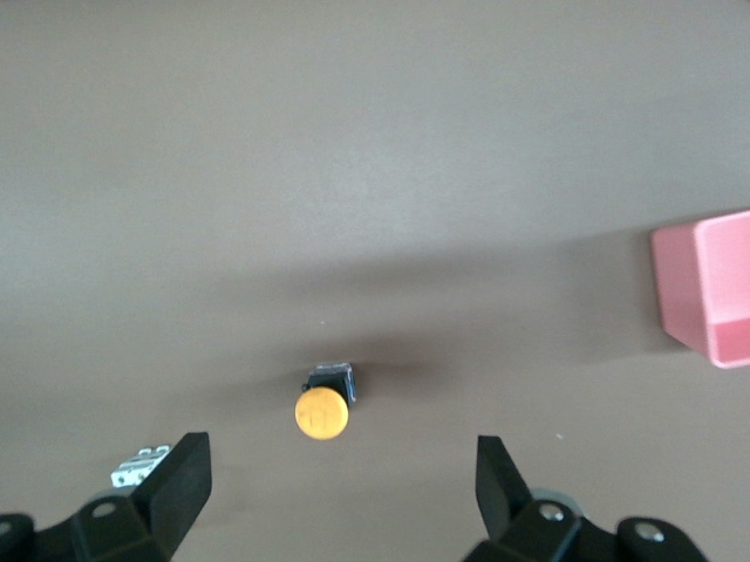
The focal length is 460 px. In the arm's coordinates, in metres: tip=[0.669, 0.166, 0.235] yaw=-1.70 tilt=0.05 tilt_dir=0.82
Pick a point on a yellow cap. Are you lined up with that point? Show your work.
Yellow cap: at (321, 412)
Spot straight below the gripper: (374, 326)
Error right in the image ≈ -0.037 m
Error up in the image ≈ -0.048 m
Image right, in the arm's axes = (cos(yaw), sin(yaw)) = (cos(-1.70), sin(-1.70)) = (-0.129, -0.992)
Image up, in the arm's axes = (-sin(yaw), cos(yaw)) = (0.992, -0.129)
Move = error right × image right + error up × image up = -0.037 × (-0.129, -0.992) + (-0.048) × (0.992, -0.129) = (-0.043, 0.043) m
New position = tip + move = (0.669, 0.166) + (-0.043, 0.043) = (0.626, 0.209) m
Distance to move = √((-0.043)² + 0.043²) = 0.061 m
Lined up (within 0.02 m)? 0.061 ≥ 0.02, so no
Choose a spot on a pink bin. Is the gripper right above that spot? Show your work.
Pink bin: at (701, 258)
Spot straight below the gripper: (374, 326)
Error right in the image ≈ 0.237 m
Error up in the image ≈ 0.060 m
Image right, in the arm's axes = (cos(yaw), sin(yaw)) = (cos(-1.70), sin(-1.70)) = (-0.129, -0.992)
Image up, in the arm's axes = (-sin(yaw), cos(yaw)) = (0.992, -0.129)
Move = error right × image right + error up × image up = 0.237 × (-0.129, -0.992) + 0.060 × (0.992, -0.129) = (0.029, -0.243) m
New position = tip + move = (0.669, 0.166) + (0.029, -0.243) = (0.698, -0.077) m
Distance to move = √(0.029² + (-0.243)²) = 0.245 m
Lined up (within 0.02 m)? 0.245 ≥ 0.02, so no
